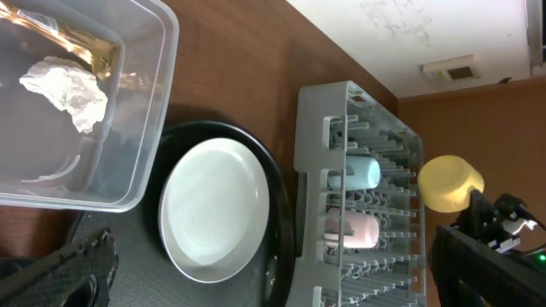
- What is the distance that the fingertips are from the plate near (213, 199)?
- Approx. 36.5 cm.
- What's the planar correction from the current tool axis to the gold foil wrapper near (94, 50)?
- 17.5 cm to the left; 0.5 cm up.
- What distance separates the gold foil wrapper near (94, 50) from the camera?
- Approx. 31.0 cm.
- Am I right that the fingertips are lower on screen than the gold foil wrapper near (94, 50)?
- Yes.
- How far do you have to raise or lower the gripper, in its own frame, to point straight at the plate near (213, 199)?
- 21.1 cm down.
